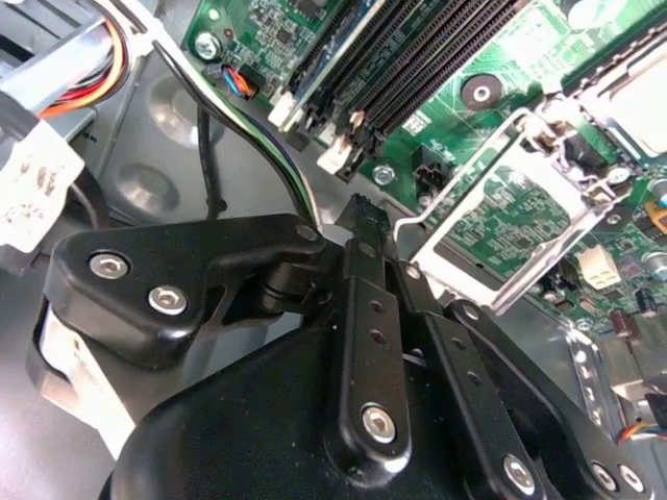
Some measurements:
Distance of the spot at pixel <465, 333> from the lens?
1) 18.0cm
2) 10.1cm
2
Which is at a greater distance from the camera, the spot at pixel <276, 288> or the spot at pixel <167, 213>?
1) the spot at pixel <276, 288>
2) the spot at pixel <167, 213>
2
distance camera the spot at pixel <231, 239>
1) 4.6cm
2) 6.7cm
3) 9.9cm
3
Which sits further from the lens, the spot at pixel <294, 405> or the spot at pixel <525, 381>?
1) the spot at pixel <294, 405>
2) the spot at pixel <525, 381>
2
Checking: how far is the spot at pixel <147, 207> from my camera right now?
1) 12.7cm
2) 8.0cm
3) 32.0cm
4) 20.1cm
4
